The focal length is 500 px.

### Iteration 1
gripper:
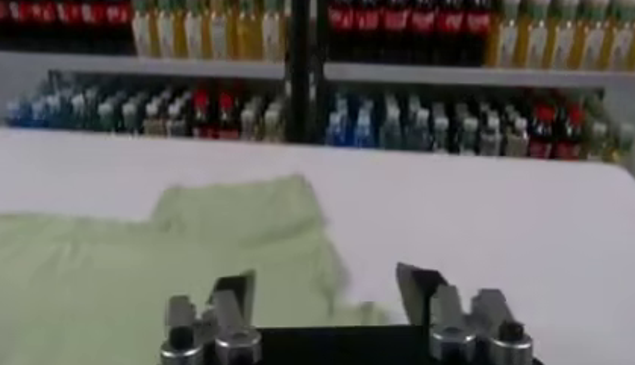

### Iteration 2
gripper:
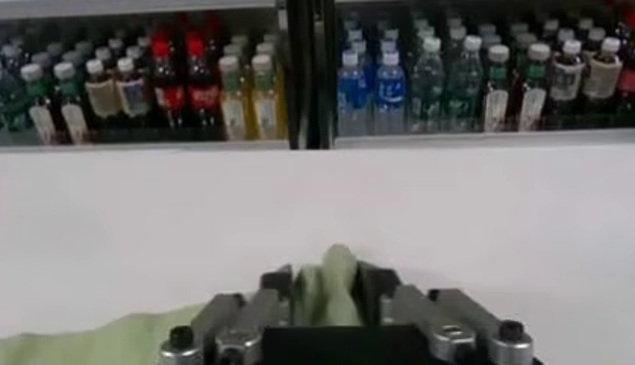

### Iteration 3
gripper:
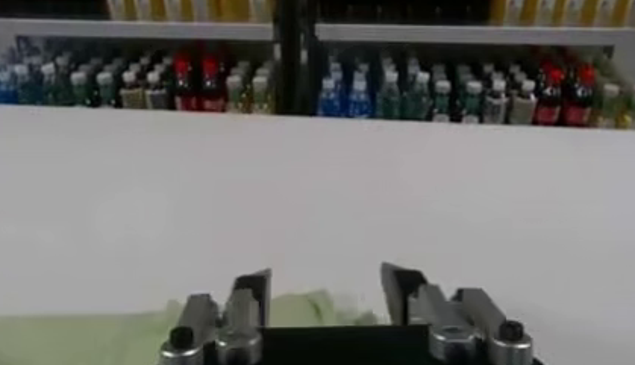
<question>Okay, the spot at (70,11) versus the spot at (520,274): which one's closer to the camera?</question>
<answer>The spot at (520,274)</answer>
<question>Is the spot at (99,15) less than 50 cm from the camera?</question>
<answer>No</answer>
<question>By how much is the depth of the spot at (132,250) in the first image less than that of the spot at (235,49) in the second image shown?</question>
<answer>60.5 cm</answer>
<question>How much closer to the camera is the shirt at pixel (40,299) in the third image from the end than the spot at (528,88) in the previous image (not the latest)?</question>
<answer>60.8 cm</answer>
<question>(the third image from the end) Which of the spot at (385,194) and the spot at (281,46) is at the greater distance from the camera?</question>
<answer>The spot at (281,46)</answer>
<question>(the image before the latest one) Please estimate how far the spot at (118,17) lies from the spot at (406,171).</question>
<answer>~113.3 cm</answer>
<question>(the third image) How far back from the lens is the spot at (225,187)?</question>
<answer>~46.6 cm</answer>
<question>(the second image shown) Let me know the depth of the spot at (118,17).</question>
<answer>~121.5 cm</answer>
